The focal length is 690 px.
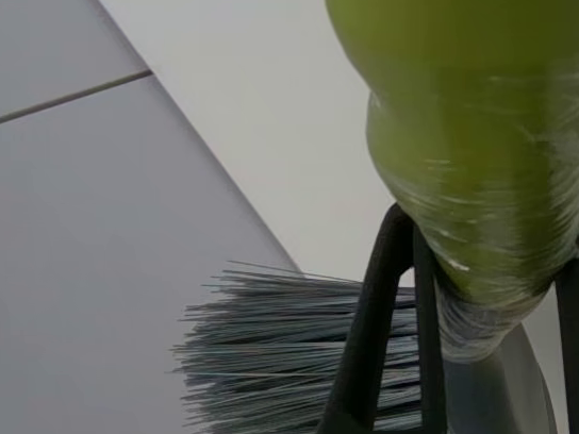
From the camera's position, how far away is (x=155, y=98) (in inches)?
17.36

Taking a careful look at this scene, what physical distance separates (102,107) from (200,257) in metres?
0.104

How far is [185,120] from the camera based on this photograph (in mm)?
439

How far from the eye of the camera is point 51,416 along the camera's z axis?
0.346 metres

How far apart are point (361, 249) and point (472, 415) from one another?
21.3 cm

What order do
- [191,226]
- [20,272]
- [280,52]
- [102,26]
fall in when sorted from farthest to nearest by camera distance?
[102,26]
[191,226]
[20,272]
[280,52]

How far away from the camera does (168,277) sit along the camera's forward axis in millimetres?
392

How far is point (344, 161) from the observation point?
1.125ft

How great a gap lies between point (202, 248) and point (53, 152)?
9.2 cm

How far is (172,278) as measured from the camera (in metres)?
0.393

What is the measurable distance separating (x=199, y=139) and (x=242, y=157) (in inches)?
1.51

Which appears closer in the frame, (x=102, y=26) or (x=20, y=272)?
(x=20, y=272)

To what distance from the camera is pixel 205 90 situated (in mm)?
411

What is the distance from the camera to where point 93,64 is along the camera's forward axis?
0.438m

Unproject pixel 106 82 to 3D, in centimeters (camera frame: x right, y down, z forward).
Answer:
(-10.2, -7.8, 43.5)

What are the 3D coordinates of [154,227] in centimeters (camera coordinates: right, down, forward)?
(-7.1, 0.6, 40.4)

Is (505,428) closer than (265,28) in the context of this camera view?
Yes
